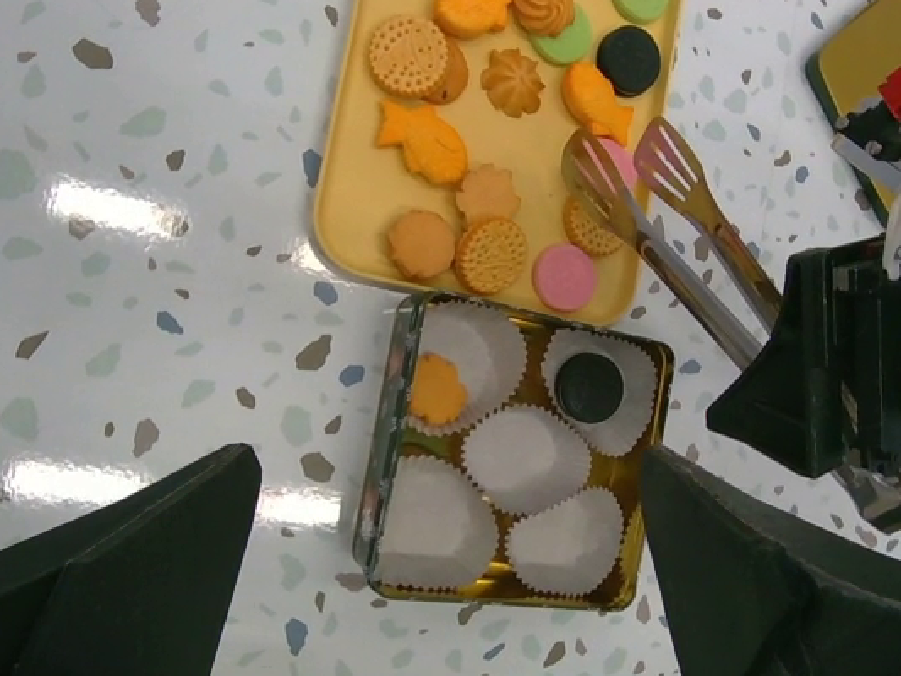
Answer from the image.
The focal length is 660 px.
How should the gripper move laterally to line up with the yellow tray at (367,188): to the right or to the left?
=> left
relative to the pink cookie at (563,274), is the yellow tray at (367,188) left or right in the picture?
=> left
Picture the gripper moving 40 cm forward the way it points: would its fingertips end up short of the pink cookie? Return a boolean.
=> False
